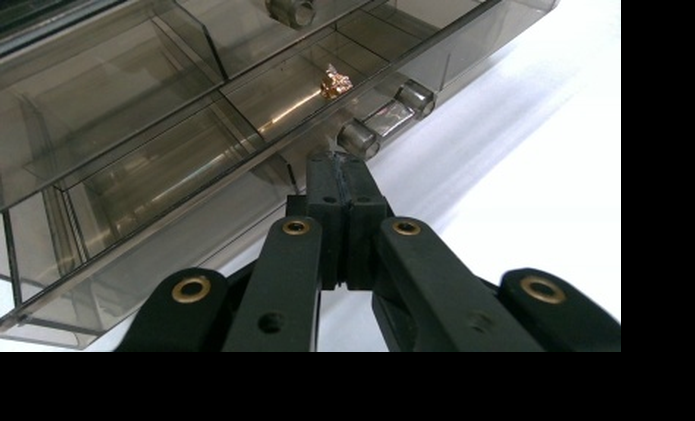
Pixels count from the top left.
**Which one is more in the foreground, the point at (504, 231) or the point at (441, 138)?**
The point at (504, 231) is closer.

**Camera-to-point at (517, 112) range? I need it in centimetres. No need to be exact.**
16 cm, roughly.

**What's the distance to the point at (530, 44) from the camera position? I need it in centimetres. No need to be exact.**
Around 19 cm.

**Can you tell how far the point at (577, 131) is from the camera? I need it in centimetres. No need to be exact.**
I'd say 15 cm.

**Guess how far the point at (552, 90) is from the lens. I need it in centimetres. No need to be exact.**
About 17 cm.

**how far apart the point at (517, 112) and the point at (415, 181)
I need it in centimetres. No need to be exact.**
Straight line: 7 cm.

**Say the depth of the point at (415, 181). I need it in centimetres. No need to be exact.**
That's 15 cm.

